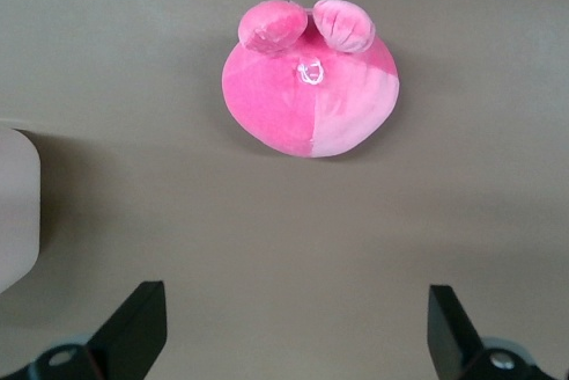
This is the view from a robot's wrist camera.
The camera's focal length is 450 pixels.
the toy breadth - 18.4 cm
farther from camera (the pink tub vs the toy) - the pink tub
